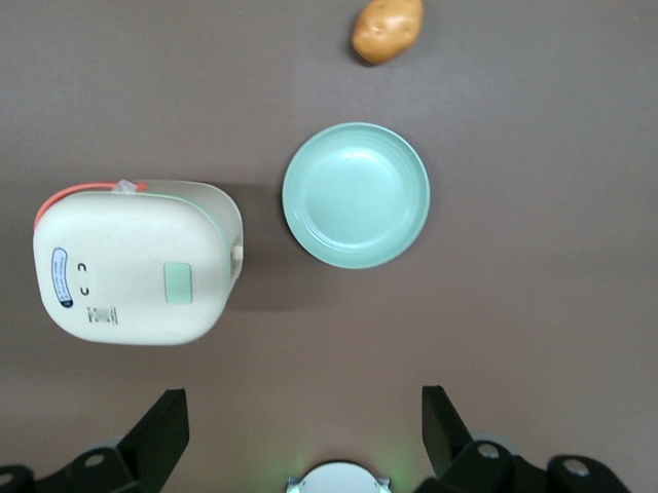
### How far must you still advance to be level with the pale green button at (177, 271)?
Roughly 24 centimeters.

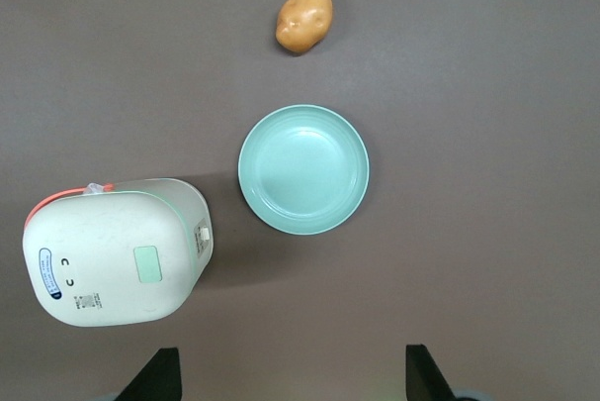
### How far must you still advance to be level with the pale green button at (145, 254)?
Roughly 28 centimeters.

